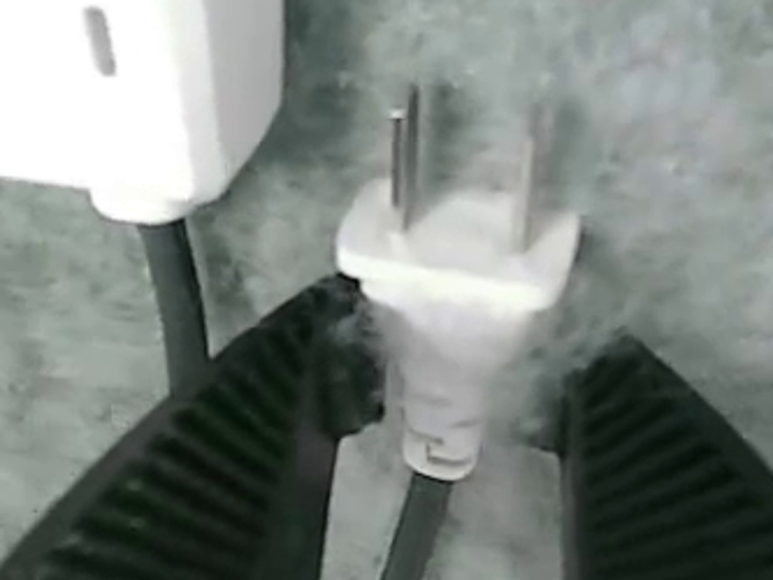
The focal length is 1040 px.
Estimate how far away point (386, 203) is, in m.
0.11
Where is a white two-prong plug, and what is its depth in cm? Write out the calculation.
Pixel: (460, 267)
Edges: (339, 229), (535, 319)
Apparent size = √((535 - 339)² + (319 - 229)²) = 216 px
Real size ≈ 2.2 cm
Depth = focal length · real size / apparent size = 1040 · 2.2 / 216 = 10.6 cm
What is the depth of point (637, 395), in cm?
10.5
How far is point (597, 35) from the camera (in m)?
0.10
